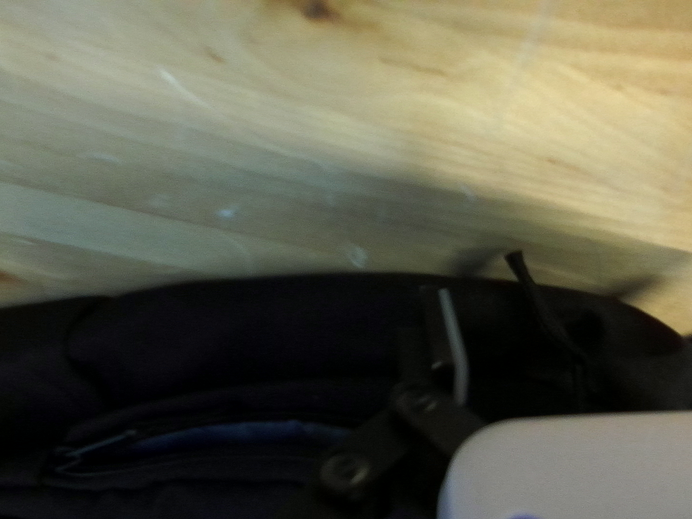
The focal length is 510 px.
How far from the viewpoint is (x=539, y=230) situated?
0.486 feet

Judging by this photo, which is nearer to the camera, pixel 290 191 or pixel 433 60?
pixel 433 60

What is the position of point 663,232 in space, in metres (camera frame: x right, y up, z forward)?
(0.093, 0.008, 0.143)

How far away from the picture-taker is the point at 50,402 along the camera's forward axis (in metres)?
0.188

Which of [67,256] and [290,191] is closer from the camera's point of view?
[290,191]

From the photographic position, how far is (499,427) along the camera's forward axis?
79 mm

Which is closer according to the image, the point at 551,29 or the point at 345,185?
the point at 551,29

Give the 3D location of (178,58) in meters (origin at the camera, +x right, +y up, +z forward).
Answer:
(-0.037, 0.045, 0.116)

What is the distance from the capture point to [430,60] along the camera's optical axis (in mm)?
108

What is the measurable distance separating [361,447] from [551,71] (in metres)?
0.088

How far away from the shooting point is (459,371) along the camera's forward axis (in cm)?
11.0

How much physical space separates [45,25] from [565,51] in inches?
4.38

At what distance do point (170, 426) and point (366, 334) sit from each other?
76 millimetres

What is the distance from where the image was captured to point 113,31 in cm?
11.3

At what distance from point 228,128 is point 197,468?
0.116 meters

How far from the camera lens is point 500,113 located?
4.59 inches

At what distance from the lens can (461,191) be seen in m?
0.138
